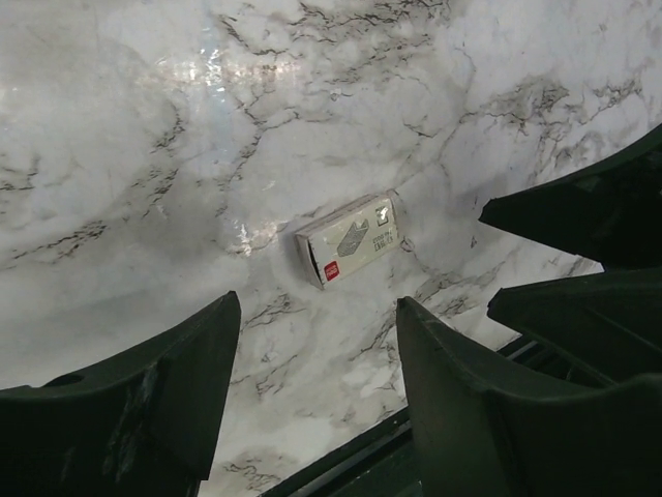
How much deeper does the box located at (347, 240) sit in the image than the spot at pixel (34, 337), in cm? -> 5.6
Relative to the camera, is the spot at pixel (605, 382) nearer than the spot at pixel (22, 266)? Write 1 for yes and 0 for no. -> 0
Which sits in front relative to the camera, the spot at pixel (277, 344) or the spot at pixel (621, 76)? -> spot at pixel (277, 344)
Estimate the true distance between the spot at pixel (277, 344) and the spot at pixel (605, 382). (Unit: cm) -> 15.4
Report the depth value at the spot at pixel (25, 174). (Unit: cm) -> 14.1
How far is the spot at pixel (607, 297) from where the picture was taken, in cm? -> 15.3
